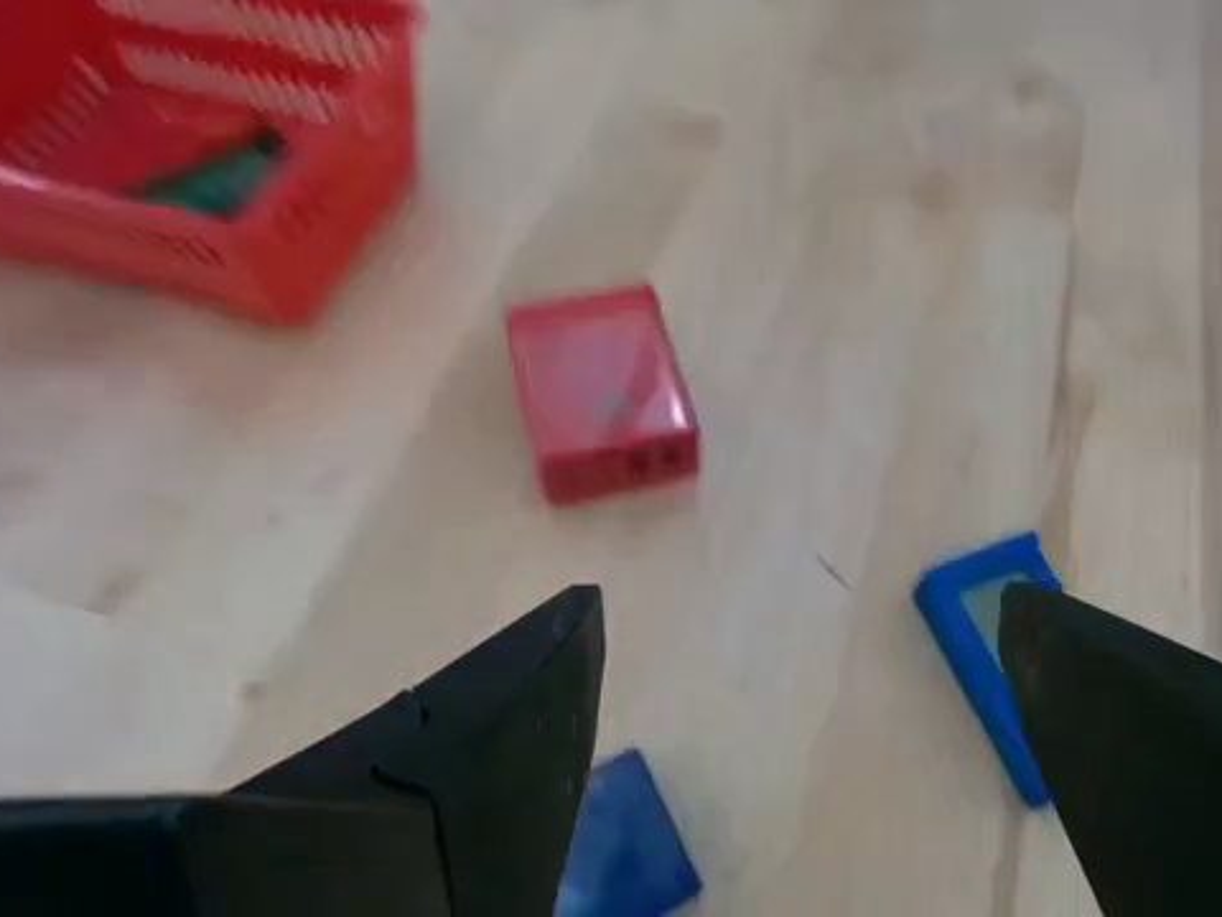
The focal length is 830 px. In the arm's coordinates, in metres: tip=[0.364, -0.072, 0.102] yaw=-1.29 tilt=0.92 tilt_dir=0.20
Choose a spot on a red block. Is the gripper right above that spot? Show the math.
Red block: pixel (604, 398)
Where the gripper would land: (723, 786)
Error right in the image ≈ -0.035 m
Error up in the image ≈ 0.094 m
Image right, in the arm's axes = (cos(yaw), sin(yaw)) = (cos(-1.29), sin(-1.29)) = (0.277, -0.961)
Image up, in the arm's axes = (-sin(yaw), cos(yaw)) = (0.961, 0.277)
Move = error right × image right + error up × image up = -0.035 × (0.277, -0.961) + 0.094 × (0.961, 0.277) = (0.081, 0.060) m
New position = tip + move = (0.364, -0.072) + (0.081, 0.060) = (0.445, -0.012) m
Length of the move = √(0.081² + 0.060²) = 0.101 m
Lined up (within 0.02 m)? 0.101 ≥ 0.02, so no
